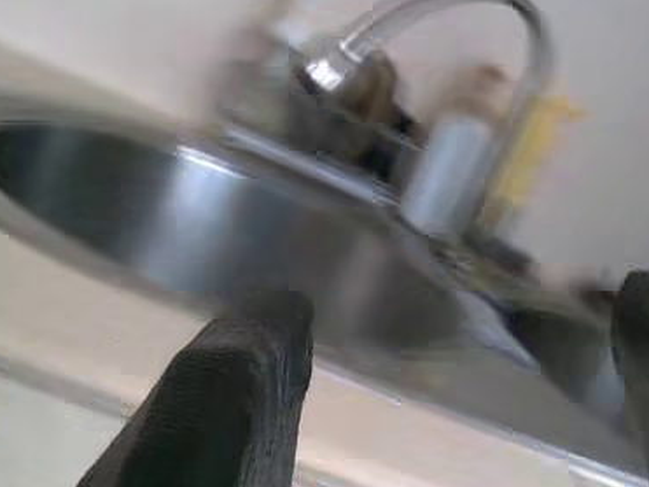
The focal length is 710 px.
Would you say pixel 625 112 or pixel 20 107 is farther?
pixel 625 112

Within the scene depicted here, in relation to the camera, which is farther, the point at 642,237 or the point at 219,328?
the point at 642,237

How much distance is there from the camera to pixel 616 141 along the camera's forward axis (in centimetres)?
78.6

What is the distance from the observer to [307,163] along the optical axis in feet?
2.427

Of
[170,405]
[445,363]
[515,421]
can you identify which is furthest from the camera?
[445,363]

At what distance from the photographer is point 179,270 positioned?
70.0 cm

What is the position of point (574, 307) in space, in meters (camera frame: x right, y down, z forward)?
(0.275, 0.070, 0.760)

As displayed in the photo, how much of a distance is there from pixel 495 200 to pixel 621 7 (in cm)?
26.0

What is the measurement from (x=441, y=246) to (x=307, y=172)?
0.158 m

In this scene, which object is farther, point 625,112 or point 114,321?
point 625,112

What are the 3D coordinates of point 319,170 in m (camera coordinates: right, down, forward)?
(-0.004, -0.075, 0.740)

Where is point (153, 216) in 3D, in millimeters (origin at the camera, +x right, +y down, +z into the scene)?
(-158, -25, 682)

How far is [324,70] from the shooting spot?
532 mm

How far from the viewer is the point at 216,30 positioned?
31.07 inches

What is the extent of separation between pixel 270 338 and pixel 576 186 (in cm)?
78.2

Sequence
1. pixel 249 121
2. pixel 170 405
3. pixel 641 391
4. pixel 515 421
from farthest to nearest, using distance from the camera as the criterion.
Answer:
1. pixel 249 121
2. pixel 515 421
3. pixel 641 391
4. pixel 170 405

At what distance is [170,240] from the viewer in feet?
2.276

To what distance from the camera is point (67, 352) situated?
0.906ft

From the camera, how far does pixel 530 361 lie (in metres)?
0.512

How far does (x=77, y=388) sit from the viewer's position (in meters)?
0.260

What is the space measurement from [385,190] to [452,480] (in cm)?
48.0

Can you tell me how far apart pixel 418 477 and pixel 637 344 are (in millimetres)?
215

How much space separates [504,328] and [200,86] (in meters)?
0.443
